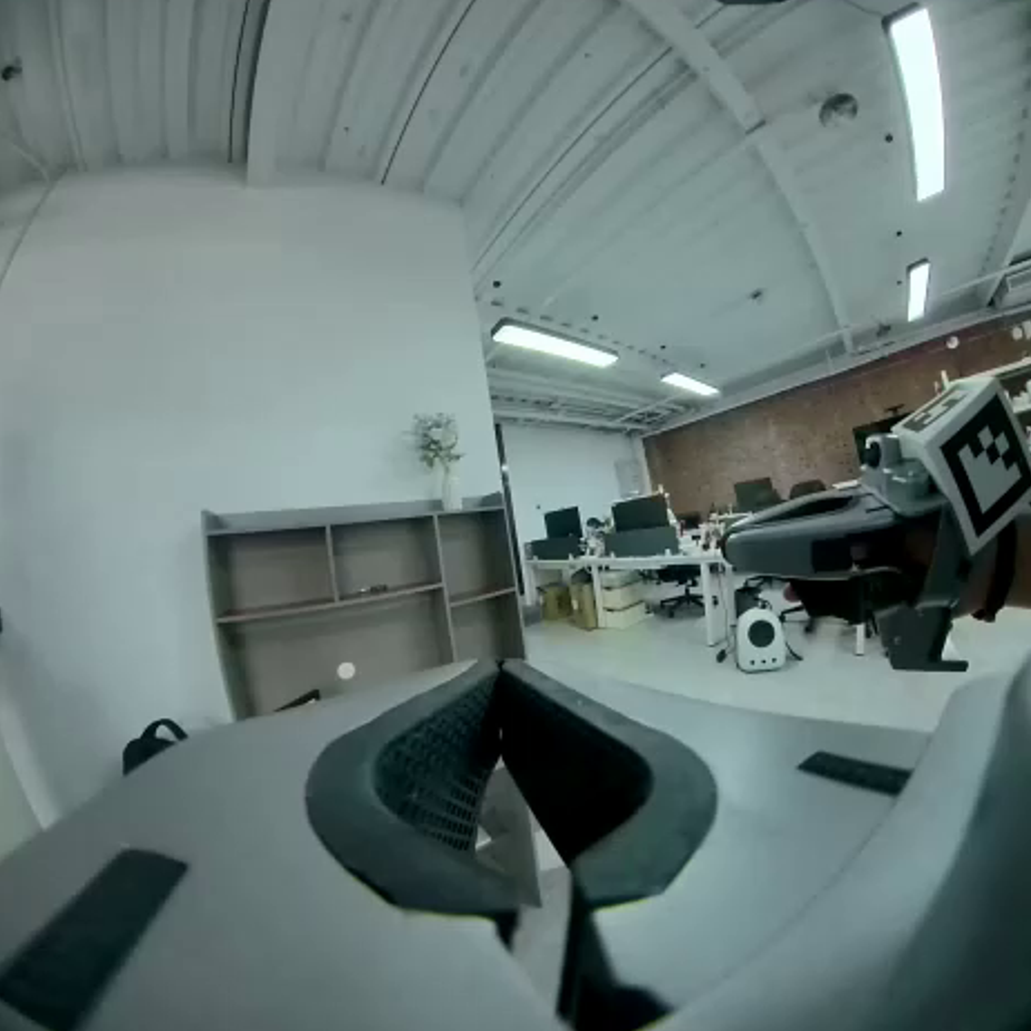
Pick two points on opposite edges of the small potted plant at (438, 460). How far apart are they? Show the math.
True span ~ 33.0 cm
Opposite edges: (434, 416), (443, 505)
Apparent span = sqrt((443 - 434)**2 + (505 - 416)**2) = 89 px
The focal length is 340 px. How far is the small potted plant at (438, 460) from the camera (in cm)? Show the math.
Distance = focal length * true span / apparent span = 340 * 33.0 / 89 = 126.1 cm
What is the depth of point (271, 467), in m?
1.044
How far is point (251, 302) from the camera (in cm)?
105.0
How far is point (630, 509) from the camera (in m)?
3.650
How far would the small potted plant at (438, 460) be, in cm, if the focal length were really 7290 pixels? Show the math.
Distance = focal length * true span / apparent span = 7290 * 33.0 / 89 = 2703.0 cm
